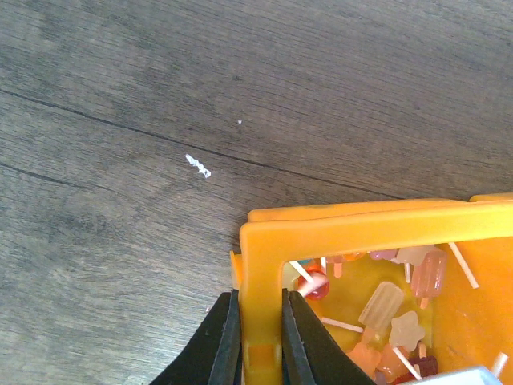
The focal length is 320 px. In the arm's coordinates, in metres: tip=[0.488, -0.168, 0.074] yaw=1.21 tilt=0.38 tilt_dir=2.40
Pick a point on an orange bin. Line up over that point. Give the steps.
Orange bin: at (467, 321)
Where the gripper would land: (261, 309)
Offset right in the image ≈ 0.103 m
Offset up in the image ≈ -0.030 m
Image right, in the arm's axes = (cos(yaw), sin(yaw)) = (cos(1.21), sin(1.21)) = (0.353, 0.936)
Image up, in the arm's axes = (-sin(yaw), cos(yaw)) = (-0.936, 0.353)
Move = offset right × image right + offset up × image up = 0.103 × (0.353, 0.936) + (-0.030) × (-0.936, 0.353) = (0.064, 0.086) m
New position = tip + move = (0.488, -0.168) + (0.064, 0.086) = (0.552, -0.082) m
Length of the move = √(0.064² + 0.086²) = 0.107 m
Lined up to begin with (within 0.02 m)? 0.107 ≥ 0.02, so no
